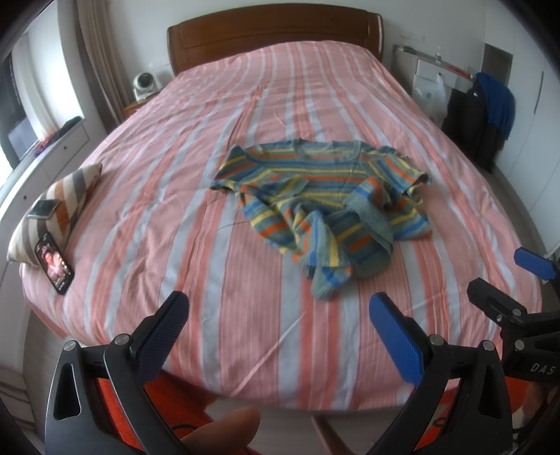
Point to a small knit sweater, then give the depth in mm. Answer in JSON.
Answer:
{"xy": [326, 207], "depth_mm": 343}

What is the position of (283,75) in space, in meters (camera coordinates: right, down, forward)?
(0.028, -0.921, 1.024)

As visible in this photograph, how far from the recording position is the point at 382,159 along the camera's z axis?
454 millimetres

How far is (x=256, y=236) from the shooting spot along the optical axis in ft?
1.116

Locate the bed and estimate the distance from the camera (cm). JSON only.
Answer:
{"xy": [210, 245], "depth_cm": 33.4}

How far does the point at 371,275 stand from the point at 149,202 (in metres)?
0.450

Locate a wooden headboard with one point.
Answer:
[273,35]

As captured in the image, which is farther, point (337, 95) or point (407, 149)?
point (337, 95)

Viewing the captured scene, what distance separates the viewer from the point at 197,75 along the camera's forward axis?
123.4cm

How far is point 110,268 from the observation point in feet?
1.023

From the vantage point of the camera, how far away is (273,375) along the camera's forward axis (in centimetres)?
23.8

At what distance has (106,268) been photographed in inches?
12.27

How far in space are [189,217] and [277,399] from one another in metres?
0.336

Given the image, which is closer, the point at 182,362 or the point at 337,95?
the point at 182,362

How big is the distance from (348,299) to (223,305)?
17.1 cm

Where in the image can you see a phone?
(54, 263)

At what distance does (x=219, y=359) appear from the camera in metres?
0.249

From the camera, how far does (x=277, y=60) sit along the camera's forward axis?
3.642ft

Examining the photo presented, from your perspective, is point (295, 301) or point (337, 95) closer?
point (295, 301)

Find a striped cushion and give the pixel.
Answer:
[60,207]

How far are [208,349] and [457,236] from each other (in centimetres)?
47.9

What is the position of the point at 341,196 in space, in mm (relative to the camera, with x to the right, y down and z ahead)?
(115, -66, 381)
